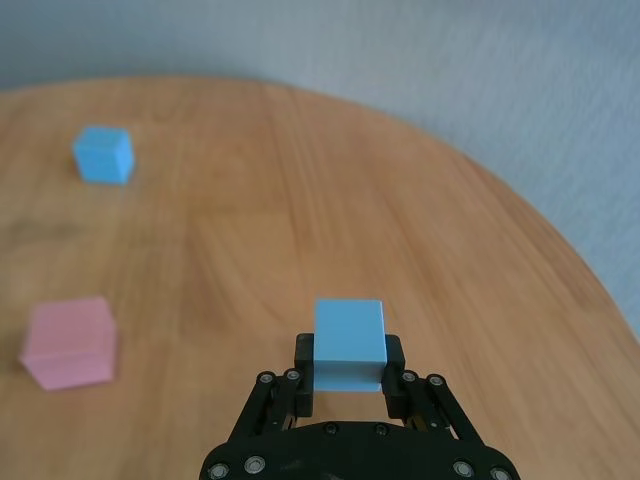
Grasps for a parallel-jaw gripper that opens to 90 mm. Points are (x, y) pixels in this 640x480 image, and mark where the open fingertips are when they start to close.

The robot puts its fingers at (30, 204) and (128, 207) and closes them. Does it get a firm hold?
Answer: No

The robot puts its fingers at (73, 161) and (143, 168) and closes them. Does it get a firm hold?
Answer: Yes

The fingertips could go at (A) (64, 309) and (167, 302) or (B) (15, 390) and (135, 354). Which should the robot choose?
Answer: B

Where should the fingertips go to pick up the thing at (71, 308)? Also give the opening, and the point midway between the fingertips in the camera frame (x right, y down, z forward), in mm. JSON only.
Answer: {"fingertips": [[18, 362], [137, 344]], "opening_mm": 53, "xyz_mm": [-120, 56, 196]}

